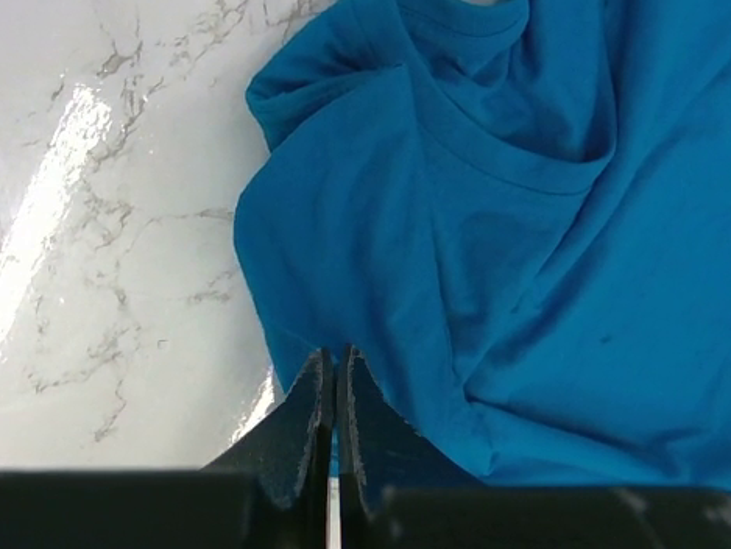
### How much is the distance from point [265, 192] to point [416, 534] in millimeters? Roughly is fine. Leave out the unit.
204

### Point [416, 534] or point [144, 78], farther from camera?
point [144, 78]

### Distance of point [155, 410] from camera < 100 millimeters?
Nope.

